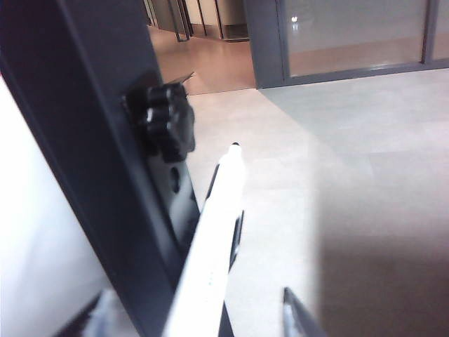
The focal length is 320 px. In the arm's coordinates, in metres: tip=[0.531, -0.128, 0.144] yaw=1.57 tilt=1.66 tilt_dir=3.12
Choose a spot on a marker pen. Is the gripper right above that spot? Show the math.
Marker pen: at (211, 246)
Where the gripper would land: (198, 291)
Offset right in the image ≈ 0.004 m
Offset up in the image ≈ 0.013 m
Image right, in the arm's axes = (cos(yaw), sin(yaw)) = (cos(1.57), sin(1.57)) = (0.001, 1.000)
Image up, in the arm's axes = (-sin(yaw), cos(yaw)) = (-1.000, 0.001)
Move = offset right × image right + offset up × image up = 0.004 × (0.001, 1.000) + 0.013 × (-1.000, 0.001) = (-0.013, 0.004) m
Goal = tip + move = (0.531, -0.128) + (-0.013, 0.004) = (0.518, -0.124) m
Length of the move = √((-0.013)² + 0.004²) = 0.014 m
Lined up (within 0.02 m)? 0.014 < 0.02, so yes
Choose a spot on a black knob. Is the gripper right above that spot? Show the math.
Black knob: at (169, 119)
Where the gripper would land: (198, 291)
Offset right in the image ≈ 0.001 m
Offset up in the image ≈ 0.013 m
Image right, in the arm's axes = (cos(yaw), sin(yaw)) = (cos(1.57), sin(1.57)) = (0.001, 1.000)
Image up, in the arm's axes = (-sin(yaw), cos(yaw)) = (-1.000, 0.001)
Move = offset right × image right + offset up × image up = 0.001 × (0.001, 1.000) + 0.013 × (-1.000, 0.001) = (-0.013, 0.001) m
Goal = tip + move = (0.531, -0.128) + (-0.013, 0.001) = (0.518, -0.127) m
Length of the move = √((-0.013)² + 0.001²) = 0.013 m
Lined up (within 0.02 m)? 0.013 < 0.02, so yes
